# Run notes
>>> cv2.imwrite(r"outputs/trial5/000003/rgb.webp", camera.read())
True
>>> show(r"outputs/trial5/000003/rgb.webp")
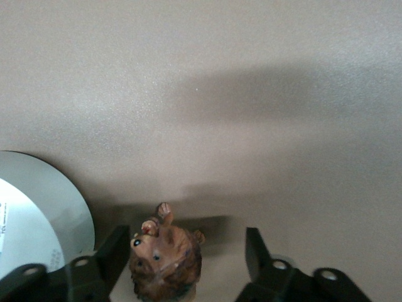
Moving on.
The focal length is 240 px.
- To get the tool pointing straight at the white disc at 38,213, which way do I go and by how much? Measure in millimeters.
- left: 82 mm and up: 31 mm
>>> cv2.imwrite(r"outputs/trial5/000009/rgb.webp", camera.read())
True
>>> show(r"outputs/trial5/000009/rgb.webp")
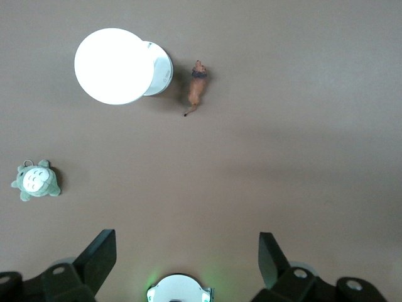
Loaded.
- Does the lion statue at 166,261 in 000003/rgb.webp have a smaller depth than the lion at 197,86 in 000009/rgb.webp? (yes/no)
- yes
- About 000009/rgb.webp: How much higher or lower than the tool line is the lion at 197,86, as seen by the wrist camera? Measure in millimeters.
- up: 174 mm
